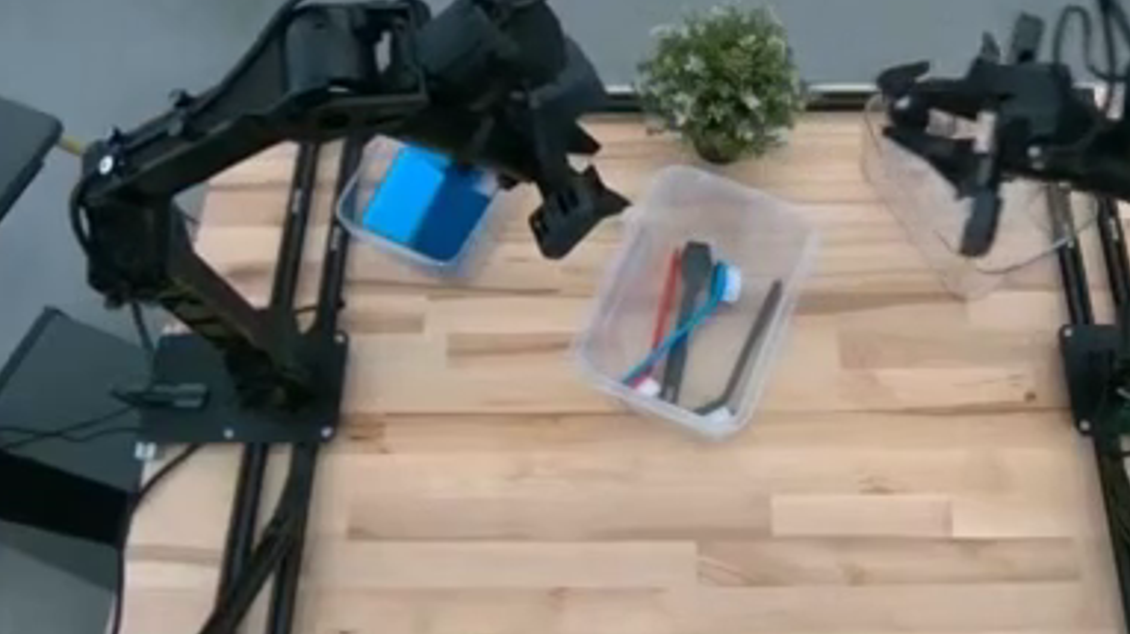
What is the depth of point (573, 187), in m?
0.644
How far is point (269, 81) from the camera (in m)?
0.557
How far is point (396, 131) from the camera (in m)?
0.604
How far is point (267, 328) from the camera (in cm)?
89.6
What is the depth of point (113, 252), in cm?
64.3
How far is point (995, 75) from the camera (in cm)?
69.1
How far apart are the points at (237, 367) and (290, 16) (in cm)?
45.3
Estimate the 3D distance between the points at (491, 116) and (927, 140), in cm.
31.6
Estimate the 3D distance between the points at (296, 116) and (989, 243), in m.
0.461
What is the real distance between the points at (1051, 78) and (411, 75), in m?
0.409
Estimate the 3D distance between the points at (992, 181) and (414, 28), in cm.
41.4
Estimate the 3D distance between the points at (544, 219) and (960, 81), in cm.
32.4
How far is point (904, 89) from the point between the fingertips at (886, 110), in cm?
2.0
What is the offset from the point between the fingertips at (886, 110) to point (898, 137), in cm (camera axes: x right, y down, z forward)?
0.6, 2.2, -1.2
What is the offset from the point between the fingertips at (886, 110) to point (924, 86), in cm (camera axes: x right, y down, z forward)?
2.7, -1.6, -1.0
